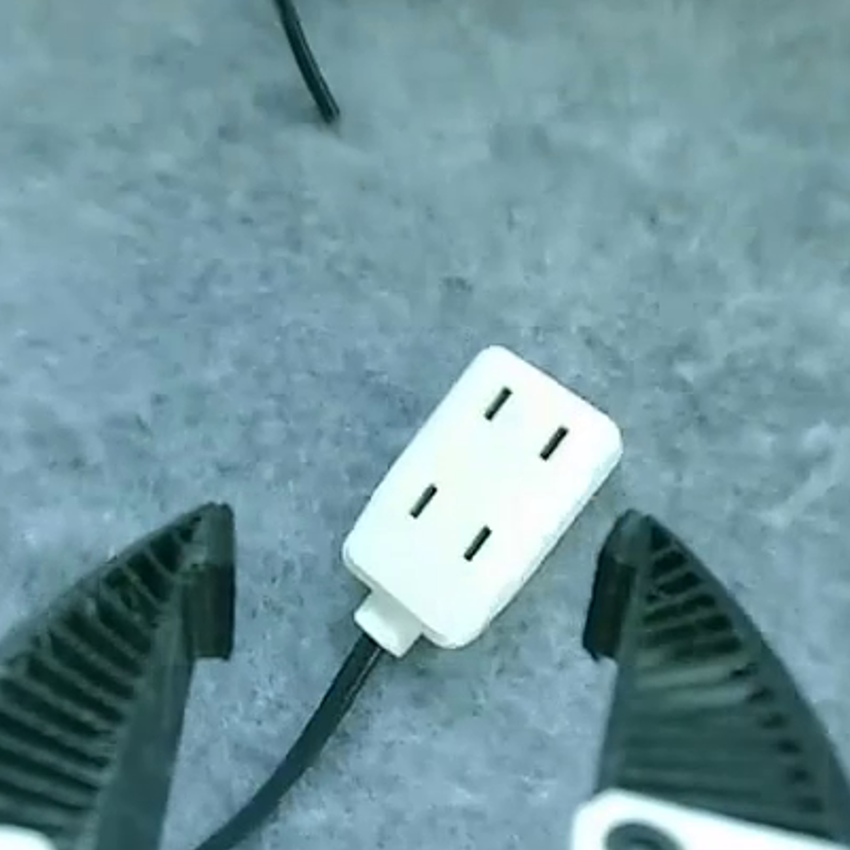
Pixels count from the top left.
1. need width of the white corded socket
[centimetres] Format: JSON
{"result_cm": 3.0}
2. How long is it, the white corded socket in centimetres? Format: JSON
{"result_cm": 5.6}
